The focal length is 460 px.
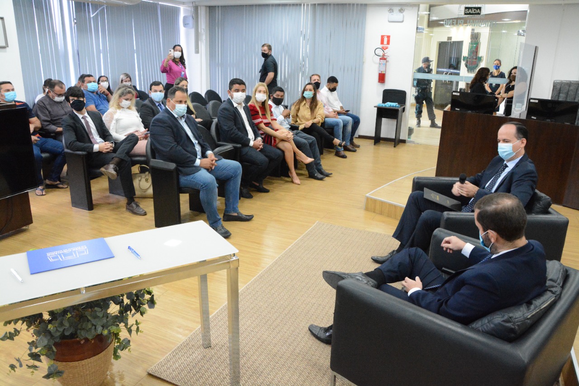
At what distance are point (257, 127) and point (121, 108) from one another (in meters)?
1.61

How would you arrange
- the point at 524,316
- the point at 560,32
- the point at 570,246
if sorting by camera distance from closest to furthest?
the point at 524,316, the point at 570,246, the point at 560,32

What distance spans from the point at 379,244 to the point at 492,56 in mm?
5564

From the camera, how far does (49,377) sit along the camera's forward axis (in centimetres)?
202

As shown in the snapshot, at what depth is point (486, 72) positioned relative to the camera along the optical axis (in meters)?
7.46

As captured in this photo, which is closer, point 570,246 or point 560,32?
point 570,246

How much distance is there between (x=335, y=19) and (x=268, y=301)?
6838mm

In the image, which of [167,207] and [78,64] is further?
[78,64]

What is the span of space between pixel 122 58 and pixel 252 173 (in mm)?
4693

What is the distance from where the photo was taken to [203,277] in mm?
2641

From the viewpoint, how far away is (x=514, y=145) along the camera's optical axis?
3207 millimetres

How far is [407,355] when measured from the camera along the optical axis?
1908 mm

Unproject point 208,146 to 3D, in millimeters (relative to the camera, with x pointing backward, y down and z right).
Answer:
(-4602, -458, -802)

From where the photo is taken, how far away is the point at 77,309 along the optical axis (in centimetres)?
208

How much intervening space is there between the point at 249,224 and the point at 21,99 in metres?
3.95

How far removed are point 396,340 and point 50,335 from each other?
1.49m

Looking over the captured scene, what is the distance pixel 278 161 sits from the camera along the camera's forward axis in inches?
226

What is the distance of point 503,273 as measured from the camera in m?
1.80

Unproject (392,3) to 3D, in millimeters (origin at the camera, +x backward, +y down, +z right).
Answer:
(-8156, -3327, 1811)

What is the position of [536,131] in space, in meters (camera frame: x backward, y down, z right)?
(-5.24, -0.70, 2.79)

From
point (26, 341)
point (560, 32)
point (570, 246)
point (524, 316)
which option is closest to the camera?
point (524, 316)

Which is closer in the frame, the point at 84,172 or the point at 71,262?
the point at 71,262

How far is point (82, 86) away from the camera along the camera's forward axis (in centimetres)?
646
